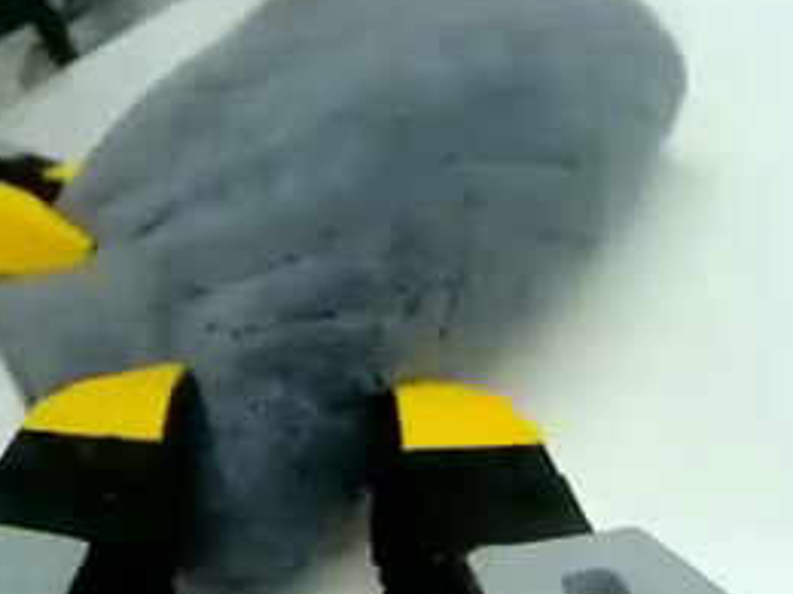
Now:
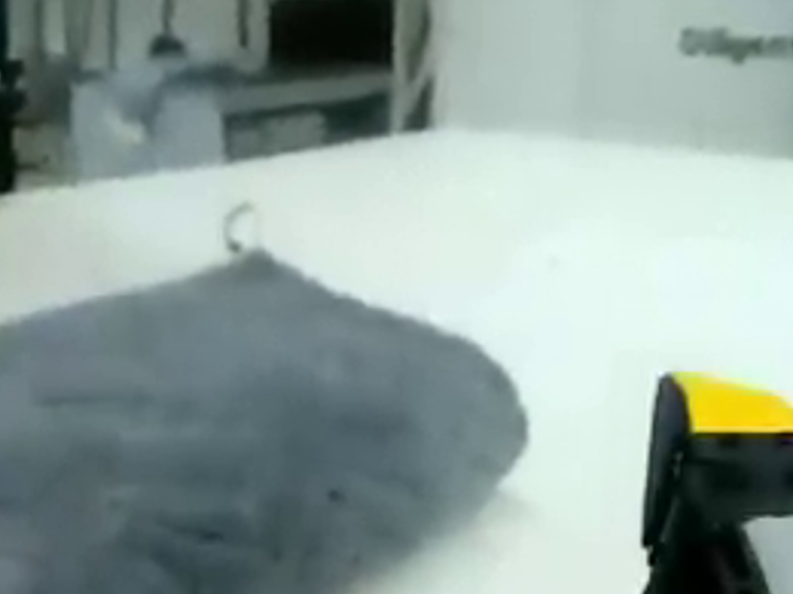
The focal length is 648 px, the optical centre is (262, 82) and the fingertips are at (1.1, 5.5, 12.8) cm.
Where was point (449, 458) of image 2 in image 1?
[600, 109]
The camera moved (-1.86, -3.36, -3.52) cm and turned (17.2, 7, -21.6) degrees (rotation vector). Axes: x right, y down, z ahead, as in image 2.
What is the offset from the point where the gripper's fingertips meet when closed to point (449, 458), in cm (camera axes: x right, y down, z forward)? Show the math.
In image 1: (600, 109)
Lens distortion: too large to triangulate
Depth by eye ≈ 17.3 cm
Right of the camera ≈ 5.9 cm
Down from the camera ≈ 11.8 cm
From the fingertips = (right, down, depth) - fingertips = (5.9, 11.8, 17.3) - (1.1, 5.5, 12.8) = (4.8, 6.3, 4.5) cm
Between the fingers? no
